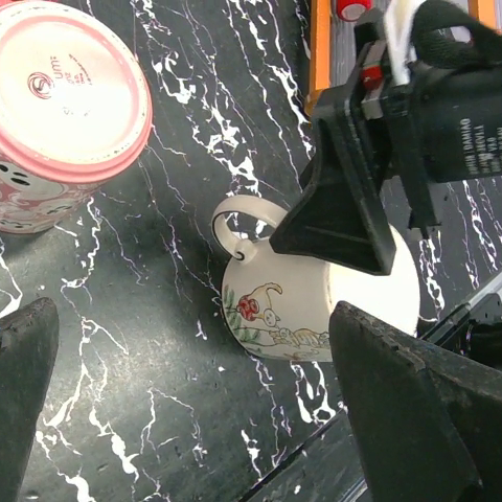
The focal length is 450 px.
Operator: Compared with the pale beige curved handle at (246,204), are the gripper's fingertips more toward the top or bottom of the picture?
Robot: The gripper's fingertips are nearer the bottom of the picture than the pale beige curved handle at (246,204).
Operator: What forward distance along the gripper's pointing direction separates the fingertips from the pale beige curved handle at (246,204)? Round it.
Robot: 14 centimetres in the pointing direction.
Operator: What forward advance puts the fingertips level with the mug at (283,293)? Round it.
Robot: Roughly 10 centimetres ahead of the tips.
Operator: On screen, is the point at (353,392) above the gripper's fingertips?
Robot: No.
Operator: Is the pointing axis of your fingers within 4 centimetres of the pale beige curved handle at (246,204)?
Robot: No
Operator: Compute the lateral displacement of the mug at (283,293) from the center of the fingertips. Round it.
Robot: 6 centimetres right, approximately.
